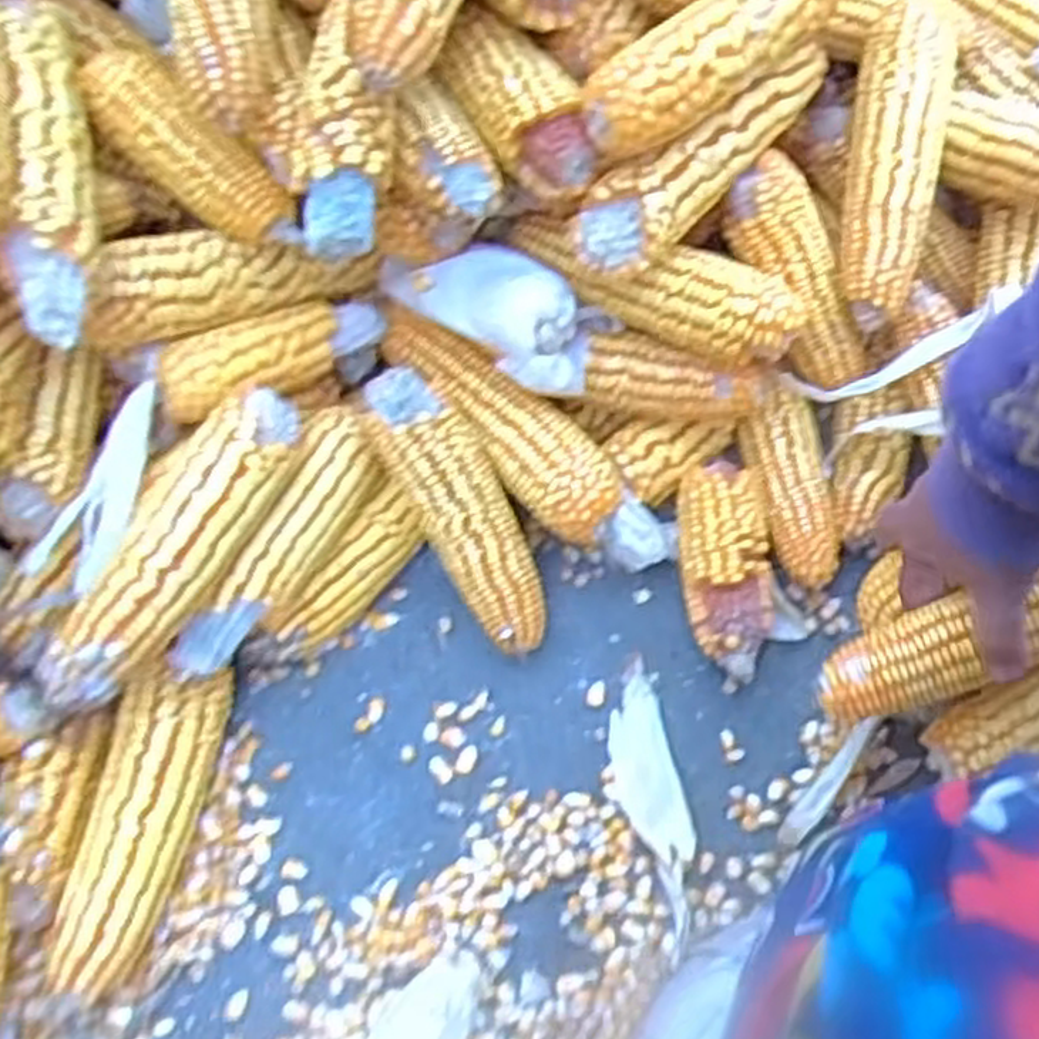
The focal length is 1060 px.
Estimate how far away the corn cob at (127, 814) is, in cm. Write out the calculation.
Edge pixels: (184, 678), (87, 1002)
True size ≈ 17.0 cm
Size in the image = sqrt((184 - 87)^2 + (1002 - 678)^2) = 338 px
Distance from the camera = focal length * true size / size in the image = 1060 * 17.0 / 338 = 53.3 cm
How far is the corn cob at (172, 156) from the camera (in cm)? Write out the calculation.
Edge pixels: (89, 55), (269, 238)
True size ≈ 12.9 cm
Size in the image = sqrt((269 - 89)^2 + (238 - 55)^2) = 257 px
Distance from the camera = focal length * true size / size in the image = 1060 * 12.9 / 257 = 53.2 cm
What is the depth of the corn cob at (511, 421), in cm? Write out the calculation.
Edge pixels: (387, 303), (651, 567)
True size ≈ 21.3 cm
Size in the image = sqrt((651 - 387)^2 + (567 - 303)^2) = 373 px
Distance from the camera = focal length * true size / size in the image = 1060 * 21.3 / 373 = 60.5 cm
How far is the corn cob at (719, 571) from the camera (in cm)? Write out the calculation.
Edge pixels: (714, 462), (739, 683)
True size ≈ 12.8 cm
Size in the image = sqrt((739 - 714)^2 + (683 - 462)^2) = 222 px
Distance from the camera = focal length * true size / size in the image = 1060 * 12.8 / 222 = 61.1 cm
